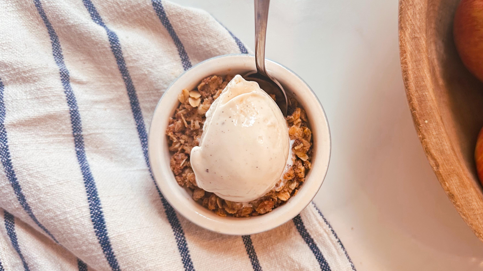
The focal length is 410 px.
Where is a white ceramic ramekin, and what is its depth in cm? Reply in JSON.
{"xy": [185, 193], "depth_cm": 22.0}
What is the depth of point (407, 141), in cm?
25.8
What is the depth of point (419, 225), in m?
0.259
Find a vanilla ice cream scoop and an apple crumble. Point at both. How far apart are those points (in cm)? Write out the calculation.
Vanilla ice cream scoop: pixel (241, 143), depth ≈ 19.5 cm
Apple crumble: pixel (191, 136), depth ≈ 22.4 cm
Gap across the image ≈ 3.0 cm
Depth gap = 22.4 - 19.5 = 2.9 cm
Distance = √(gap across the image² + depth gap²) = √(3.0² + 2.9²) = 4.2 cm
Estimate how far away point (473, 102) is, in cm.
24.4
